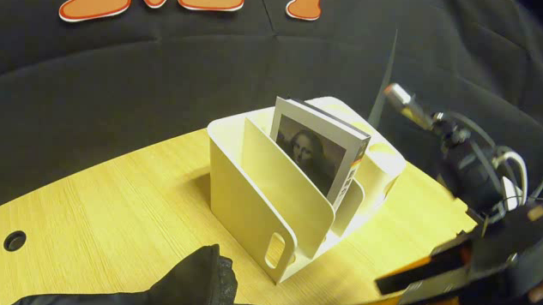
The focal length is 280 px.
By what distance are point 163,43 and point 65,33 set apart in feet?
0.62

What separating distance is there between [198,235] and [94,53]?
42.0 cm

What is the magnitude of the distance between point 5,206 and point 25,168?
12.3cm

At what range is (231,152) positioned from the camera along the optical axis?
47.8 cm

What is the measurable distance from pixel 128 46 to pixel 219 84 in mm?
256

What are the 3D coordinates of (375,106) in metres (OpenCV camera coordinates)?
(0.556, -0.296, 1.380)

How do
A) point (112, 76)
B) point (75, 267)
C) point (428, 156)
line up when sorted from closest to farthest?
point (75, 267), point (112, 76), point (428, 156)

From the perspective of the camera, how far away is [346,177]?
388 mm

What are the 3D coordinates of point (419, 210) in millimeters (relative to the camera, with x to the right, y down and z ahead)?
(393, 140, 632)

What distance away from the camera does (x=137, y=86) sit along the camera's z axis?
0.50 metres

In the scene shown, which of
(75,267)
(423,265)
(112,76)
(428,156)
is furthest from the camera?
(428,156)

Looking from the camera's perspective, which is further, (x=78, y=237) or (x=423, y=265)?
(x=78, y=237)

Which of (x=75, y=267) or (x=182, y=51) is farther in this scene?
(x=182, y=51)

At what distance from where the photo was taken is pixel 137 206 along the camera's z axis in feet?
1.52

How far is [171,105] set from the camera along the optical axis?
0.59 metres

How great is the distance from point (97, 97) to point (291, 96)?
58.2 cm

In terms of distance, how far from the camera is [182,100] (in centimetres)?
60.2

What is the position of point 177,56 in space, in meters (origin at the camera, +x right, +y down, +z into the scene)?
(-0.177, -0.234, 0.517)

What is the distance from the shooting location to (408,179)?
2.425ft

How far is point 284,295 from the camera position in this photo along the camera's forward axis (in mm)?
376

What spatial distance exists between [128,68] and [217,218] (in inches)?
14.63

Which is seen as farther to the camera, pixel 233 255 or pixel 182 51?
pixel 182 51

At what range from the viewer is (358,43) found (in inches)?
36.33
